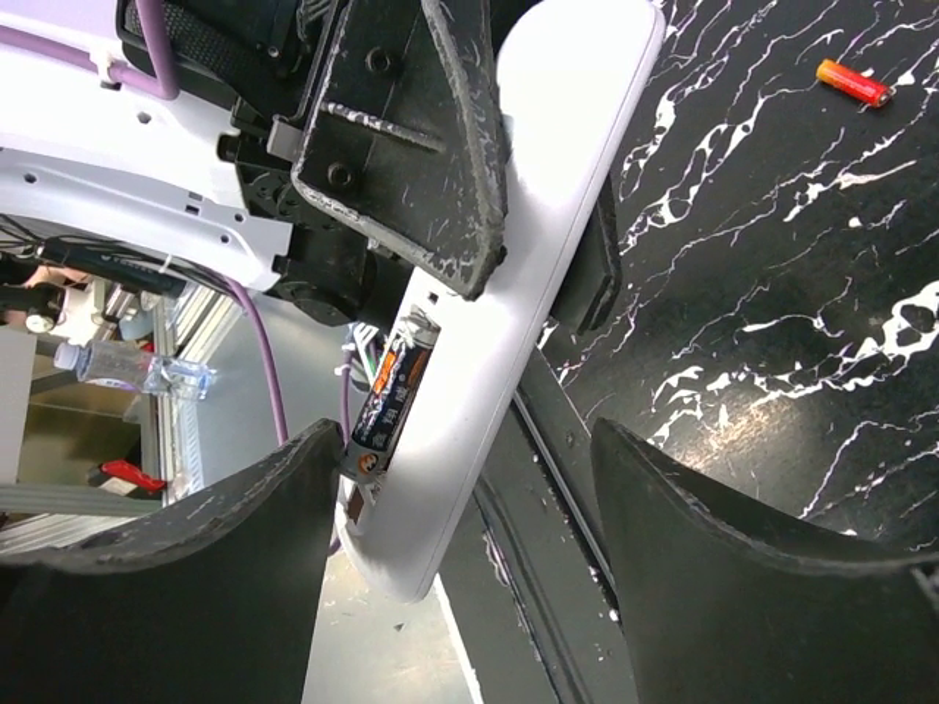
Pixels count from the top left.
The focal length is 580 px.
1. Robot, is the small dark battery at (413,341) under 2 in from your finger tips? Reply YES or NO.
YES
